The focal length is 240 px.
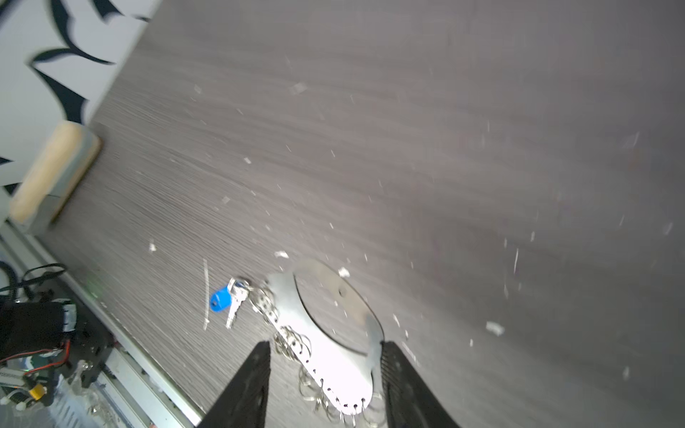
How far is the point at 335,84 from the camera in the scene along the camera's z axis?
0.32m

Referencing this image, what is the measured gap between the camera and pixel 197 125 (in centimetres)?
37.4

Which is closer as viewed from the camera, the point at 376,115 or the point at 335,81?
the point at 376,115

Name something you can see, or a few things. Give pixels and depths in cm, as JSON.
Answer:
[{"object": "plate", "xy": [333, 366], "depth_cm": 22.8}, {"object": "blue tag", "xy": [219, 300], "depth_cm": 28.4}]

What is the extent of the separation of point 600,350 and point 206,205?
41.3 cm

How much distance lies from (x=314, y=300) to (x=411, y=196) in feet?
0.47

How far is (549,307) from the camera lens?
0.634 feet

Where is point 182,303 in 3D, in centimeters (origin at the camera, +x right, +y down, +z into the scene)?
(-18.0, 10.2, 29.9)

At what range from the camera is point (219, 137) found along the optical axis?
354 mm

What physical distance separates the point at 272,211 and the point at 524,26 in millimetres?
341

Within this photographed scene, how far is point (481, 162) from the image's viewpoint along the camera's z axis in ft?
0.78

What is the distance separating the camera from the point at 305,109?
1.046 feet

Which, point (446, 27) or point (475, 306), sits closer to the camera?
point (475, 306)

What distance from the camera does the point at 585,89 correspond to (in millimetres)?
226

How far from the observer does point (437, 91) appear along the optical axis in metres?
0.27

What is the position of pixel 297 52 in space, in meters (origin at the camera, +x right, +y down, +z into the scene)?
(-0.044, -0.225, 0.351)

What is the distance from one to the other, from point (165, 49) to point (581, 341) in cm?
69.1

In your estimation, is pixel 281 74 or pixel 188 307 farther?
pixel 281 74
